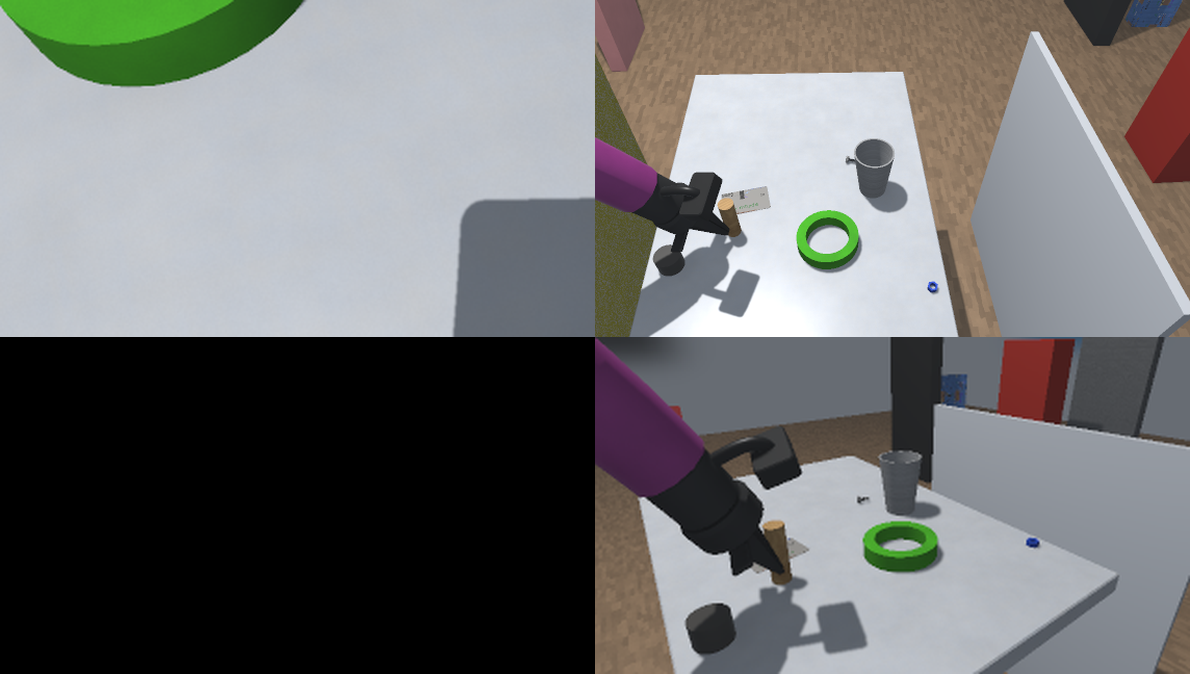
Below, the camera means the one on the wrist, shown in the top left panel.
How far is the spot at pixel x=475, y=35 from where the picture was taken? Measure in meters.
approximately 0.194 meters
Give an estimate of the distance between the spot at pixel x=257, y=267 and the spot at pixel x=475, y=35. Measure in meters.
approximately 0.089 meters
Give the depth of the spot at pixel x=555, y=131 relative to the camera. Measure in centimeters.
approximately 17.9 centimeters
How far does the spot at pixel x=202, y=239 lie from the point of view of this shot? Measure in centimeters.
approximately 18.3 centimeters
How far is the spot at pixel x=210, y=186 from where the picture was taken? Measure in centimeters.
approximately 18.8 centimeters
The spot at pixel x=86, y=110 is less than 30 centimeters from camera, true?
yep
